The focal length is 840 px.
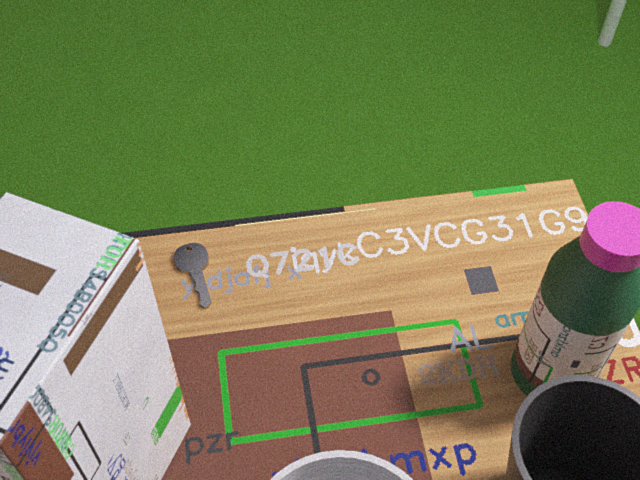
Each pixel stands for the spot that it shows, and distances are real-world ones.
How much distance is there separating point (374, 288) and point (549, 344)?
0.406 ft

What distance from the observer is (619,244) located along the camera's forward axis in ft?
1.216

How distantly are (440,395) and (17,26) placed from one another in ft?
5.549

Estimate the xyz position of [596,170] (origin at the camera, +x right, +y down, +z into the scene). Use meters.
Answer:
(0.539, -0.136, 1.646)

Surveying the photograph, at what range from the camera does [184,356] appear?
0.488 meters

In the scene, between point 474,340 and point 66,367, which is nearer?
point 66,367

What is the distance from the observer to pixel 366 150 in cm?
167.3

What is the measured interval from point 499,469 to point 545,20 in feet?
5.382

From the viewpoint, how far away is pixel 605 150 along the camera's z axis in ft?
5.504

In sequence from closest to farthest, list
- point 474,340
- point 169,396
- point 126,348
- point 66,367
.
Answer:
point 66,367, point 126,348, point 169,396, point 474,340

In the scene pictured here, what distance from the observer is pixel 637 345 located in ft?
1.623

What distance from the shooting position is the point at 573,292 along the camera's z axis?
395mm

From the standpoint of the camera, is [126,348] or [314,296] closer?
[126,348]

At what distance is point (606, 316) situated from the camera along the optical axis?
0.394m

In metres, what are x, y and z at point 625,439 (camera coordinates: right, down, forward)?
(0.144, 0.094, 0.398)

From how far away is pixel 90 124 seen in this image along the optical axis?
5.608ft

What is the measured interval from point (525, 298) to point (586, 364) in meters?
0.089
